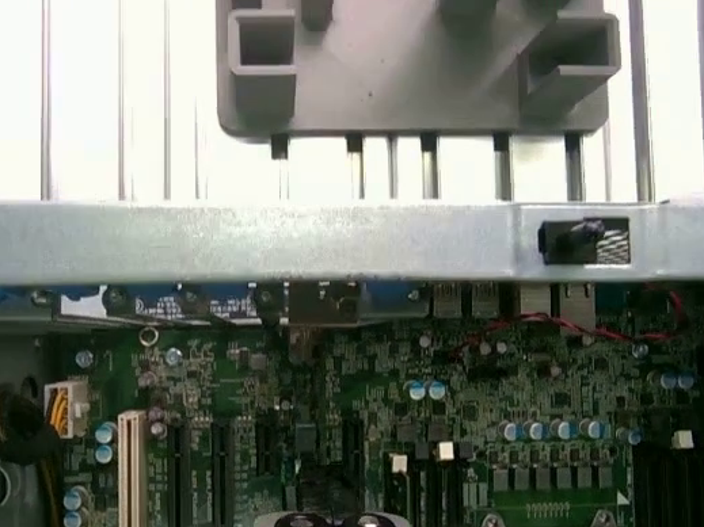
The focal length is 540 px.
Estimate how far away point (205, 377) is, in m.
0.253
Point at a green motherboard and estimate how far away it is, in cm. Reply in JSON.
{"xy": [410, 436], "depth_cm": 25.2}
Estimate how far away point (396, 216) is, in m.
0.107
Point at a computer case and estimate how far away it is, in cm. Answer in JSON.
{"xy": [208, 244], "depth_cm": 10.5}
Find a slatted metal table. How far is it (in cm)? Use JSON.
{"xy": [45, 98], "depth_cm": 27.6}
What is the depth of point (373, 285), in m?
0.135
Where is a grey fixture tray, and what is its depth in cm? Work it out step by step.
Position in the image: (410, 69)
Endpoints: (217, 65), (620, 65)
Apparent size = 620 - 217 = 403 px
True size ≈ 19.5 cm
Depth = focal length · true size / apparent size = 540 · 19.5 / 403 = 26.1 cm
